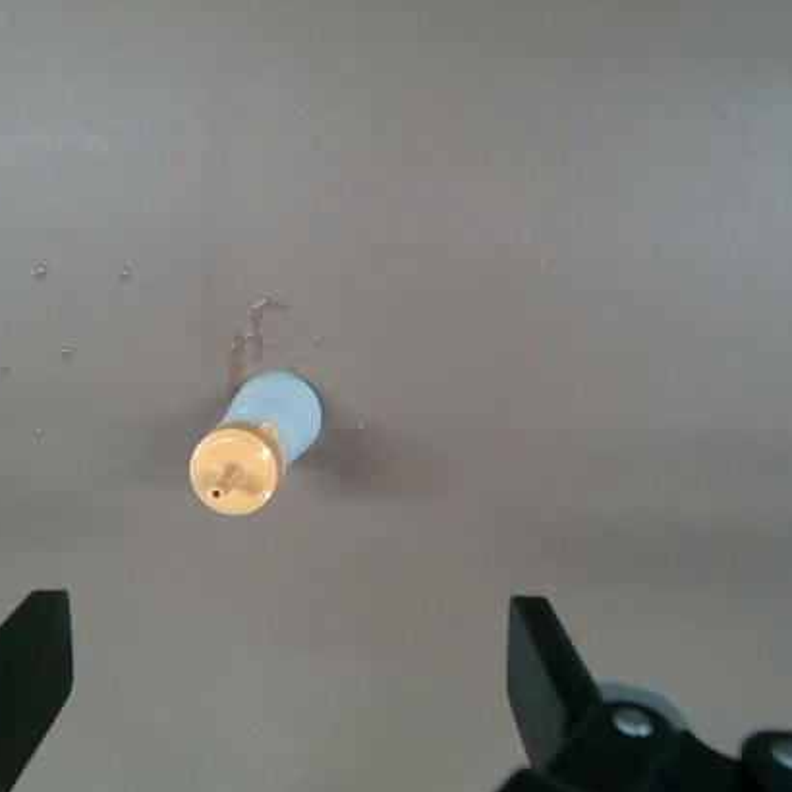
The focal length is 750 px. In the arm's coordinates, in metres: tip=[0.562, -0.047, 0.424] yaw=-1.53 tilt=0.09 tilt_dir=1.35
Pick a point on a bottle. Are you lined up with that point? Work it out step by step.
Bottle: at (273, 422)
Going straight down, the gripper lands at: (373, 364)
Error right in the image ≈ -0.059 m
Error up in the image ≈ -0.022 m
Image right, in the arm's axes = (cos(yaw), sin(yaw)) = (cos(-1.53), sin(-1.53)) = (0.041, -0.999)
Image up, in the arm's axes = (-sin(yaw), cos(yaw)) = (0.999, 0.041)
Move = error right × image right + error up × image up = -0.059 × (0.041, -0.999) + (-0.022) × (0.999, 0.041) = (-0.024, 0.058) m
New position = tip + move = (0.562, -0.047) + (-0.024, 0.058) = (0.538, 0.011) m
Length of the move = √((-0.024)² + 0.058²) = 0.063 m
Lined up (within 0.02 m)? 0.063 ≥ 0.02, so no
